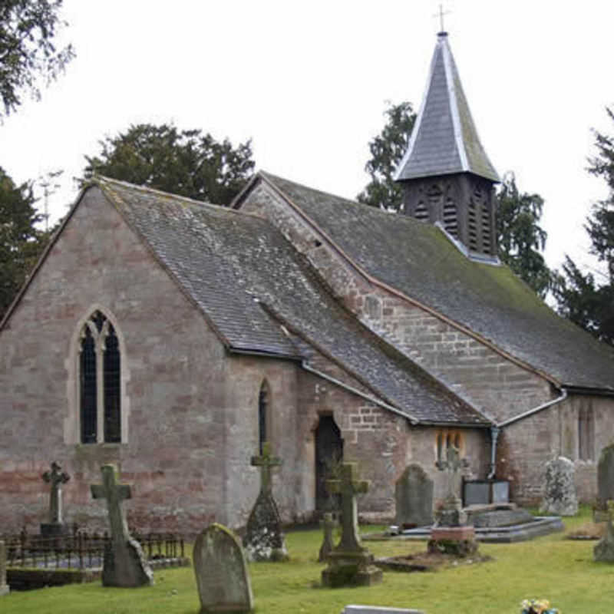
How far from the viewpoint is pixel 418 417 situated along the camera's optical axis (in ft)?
101

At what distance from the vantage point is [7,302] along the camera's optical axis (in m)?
45.2

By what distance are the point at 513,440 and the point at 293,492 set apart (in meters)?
6.86

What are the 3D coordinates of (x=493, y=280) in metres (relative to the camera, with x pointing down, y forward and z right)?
(-0.93, 45.00, 6.54)

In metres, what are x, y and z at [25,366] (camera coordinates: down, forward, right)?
(1.47, 31.69, -6.96)

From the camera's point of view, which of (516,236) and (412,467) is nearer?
(412,467)

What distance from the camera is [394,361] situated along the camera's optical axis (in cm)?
3478

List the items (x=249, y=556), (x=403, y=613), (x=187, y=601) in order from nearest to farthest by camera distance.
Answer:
(x=403, y=613) < (x=187, y=601) < (x=249, y=556)

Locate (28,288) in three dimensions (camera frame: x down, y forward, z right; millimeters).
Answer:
(-450, 31922, -6956)

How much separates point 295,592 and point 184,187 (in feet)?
113

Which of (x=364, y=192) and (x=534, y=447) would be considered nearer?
(x=534, y=447)

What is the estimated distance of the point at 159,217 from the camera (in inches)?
1262

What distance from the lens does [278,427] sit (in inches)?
1222

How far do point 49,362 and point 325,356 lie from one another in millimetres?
6766

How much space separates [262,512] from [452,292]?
17.5 meters

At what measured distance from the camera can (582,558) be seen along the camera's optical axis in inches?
857

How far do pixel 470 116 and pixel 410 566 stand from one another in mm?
29520

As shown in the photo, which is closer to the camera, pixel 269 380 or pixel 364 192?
pixel 269 380

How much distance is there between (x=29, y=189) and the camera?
50.4m

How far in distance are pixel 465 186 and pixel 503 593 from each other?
29.6 m

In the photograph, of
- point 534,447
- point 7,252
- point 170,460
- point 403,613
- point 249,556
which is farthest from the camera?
point 7,252

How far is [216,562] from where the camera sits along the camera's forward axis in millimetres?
17141

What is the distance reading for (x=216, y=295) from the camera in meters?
30.6
